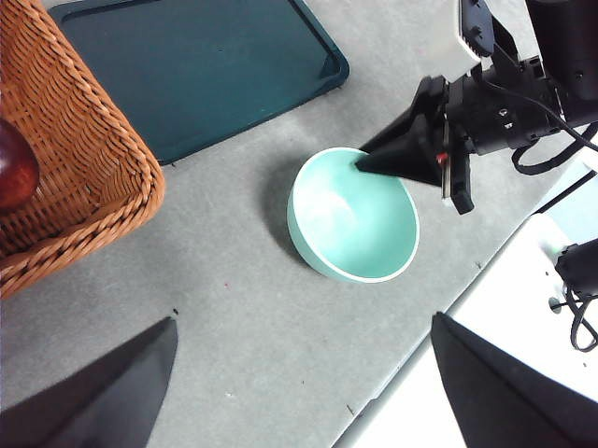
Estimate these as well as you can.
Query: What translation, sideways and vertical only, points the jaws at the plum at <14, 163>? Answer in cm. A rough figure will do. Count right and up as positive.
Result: -17, 2
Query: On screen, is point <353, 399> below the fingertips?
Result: yes
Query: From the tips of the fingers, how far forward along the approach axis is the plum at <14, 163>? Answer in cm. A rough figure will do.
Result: 14
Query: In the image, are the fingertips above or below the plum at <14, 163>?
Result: below
